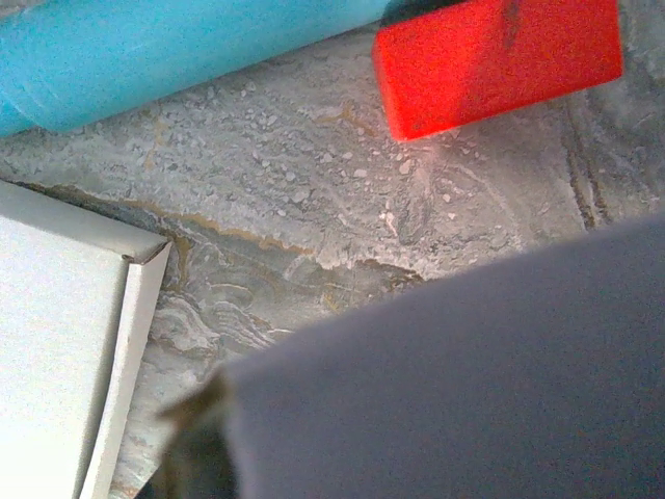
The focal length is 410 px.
- Find the distance between the spot at pixel (x=117, y=387) and the camera. Give it in centimeters. Tell me briefly.
- In this image, the depth of the spot at pixel (x=117, y=387) is roughly 13.5 centimetres.
- Find the distance between the spot at pixel (x=352, y=253) and the camera. Give it in centimeters. Tell me briefly.
- In this image, the depth of the spot at pixel (x=352, y=253) is roughly 15.1 centimetres.
- Find the distance between the spot at pixel (x=203, y=157) and the camera. Give it in centimeters. Tell me briefly.
- In this image, the depth of the spot at pixel (x=203, y=157) is roughly 14.3 centimetres.
